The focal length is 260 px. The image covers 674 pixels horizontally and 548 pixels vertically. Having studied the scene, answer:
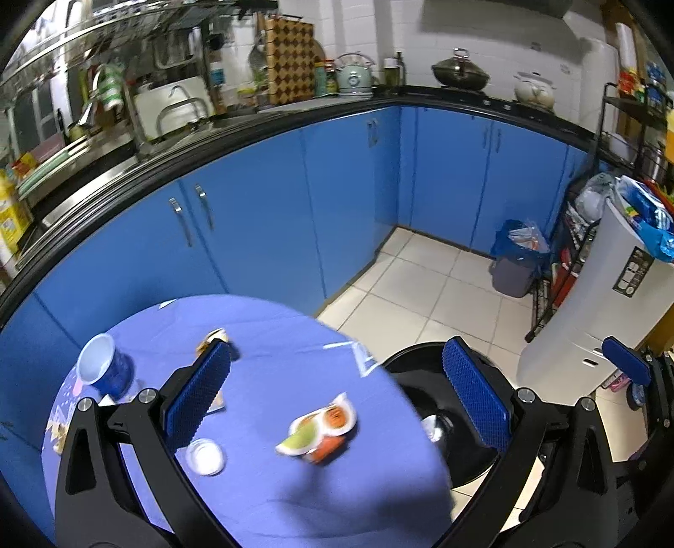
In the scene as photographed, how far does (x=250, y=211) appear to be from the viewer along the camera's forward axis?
0.611 m

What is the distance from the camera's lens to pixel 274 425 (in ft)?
0.749

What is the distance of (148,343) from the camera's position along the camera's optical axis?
30.7 cm

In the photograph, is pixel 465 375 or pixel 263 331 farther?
pixel 263 331

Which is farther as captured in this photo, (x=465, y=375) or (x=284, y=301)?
(x=284, y=301)

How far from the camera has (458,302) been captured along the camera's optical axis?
3.588 ft

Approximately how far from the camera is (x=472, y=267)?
126.0cm

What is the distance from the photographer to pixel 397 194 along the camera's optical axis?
4.569 feet

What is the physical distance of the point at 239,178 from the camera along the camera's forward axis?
21.63 inches

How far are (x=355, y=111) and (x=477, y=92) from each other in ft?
2.692

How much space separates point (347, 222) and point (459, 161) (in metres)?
0.651

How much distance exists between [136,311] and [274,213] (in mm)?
434

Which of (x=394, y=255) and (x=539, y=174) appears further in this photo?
(x=394, y=255)

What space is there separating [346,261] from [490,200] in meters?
0.777

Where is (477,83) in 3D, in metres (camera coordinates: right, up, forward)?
(0.725, 0.970, 0.926)

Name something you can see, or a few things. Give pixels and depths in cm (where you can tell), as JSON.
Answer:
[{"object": "blue cloth", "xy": [270, 489], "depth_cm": 17.5}, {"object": "blue bag", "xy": [503, 244], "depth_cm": 101.1}, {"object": "peeled lid", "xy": [322, 432], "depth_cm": 19.1}, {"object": "white appliance", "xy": [607, 304]}, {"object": "blue paper cup", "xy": [103, 369]}, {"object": "white cap", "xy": [205, 456], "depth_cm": 19.2}]

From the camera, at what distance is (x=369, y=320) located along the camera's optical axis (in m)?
1.069

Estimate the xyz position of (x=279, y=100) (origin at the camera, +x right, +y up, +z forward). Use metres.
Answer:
(-0.252, 0.754, 0.951)
